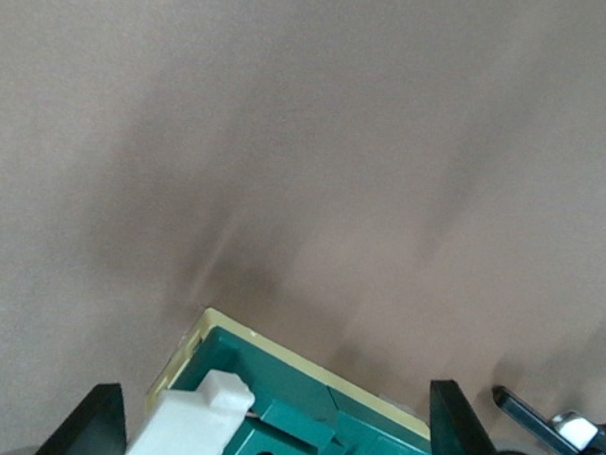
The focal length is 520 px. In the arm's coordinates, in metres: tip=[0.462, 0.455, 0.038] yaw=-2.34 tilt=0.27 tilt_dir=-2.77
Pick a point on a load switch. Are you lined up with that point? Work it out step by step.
Load switch: pixel (285, 446)
Where the gripper would land: (278, 390)
Offset right in the image ≈ 0.000 m
Offset up in the image ≈ -0.016 m
Image right, in the arm's axes = (cos(yaw), sin(yaw)) = (cos(-2.34), sin(-2.34)) = (-0.696, -0.718)
Image up, in the arm's axes = (-sin(yaw), cos(yaw)) = (0.718, -0.696)
Move = offset right × image right + offset up × image up = 0.000 × (-0.696, -0.718) + (-0.016) × (0.718, -0.696) = (-0.011, 0.011) m
Target = tip + move = (0.462, 0.455) + (-0.011, 0.011) = (0.451, 0.466) m
Length of the move = √((-0.011)² + 0.011²) = 0.016 m
Lined up (within 0.02 m)? 0.016 < 0.02, so yes
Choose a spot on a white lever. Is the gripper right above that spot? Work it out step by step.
White lever: pixel (190, 441)
Where the gripper would land: (278, 390)
Offset right in the image ≈ -0.028 m
Offset up in the image ≈ -0.007 m
Image right, in the arm's axes = (cos(yaw), sin(yaw)) = (cos(-2.34), sin(-2.34)) = (-0.696, -0.718)
Image up, in the arm's axes = (-sin(yaw), cos(yaw)) = (0.718, -0.696)
Move = offset right × image right + offset up × image up = -0.028 × (-0.696, -0.718) + (-0.007) × (0.718, -0.696) = (0.014, 0.025) m
Target = tip + move = (0.462, 0.455) + (0.014, 0.025) = (0.476, 0.480) m
Length of the move = √(0.014² + 0.025²) = 0.029 m
Lined up (within 0.02 m)? 0.029 ≥ 0.02, so no
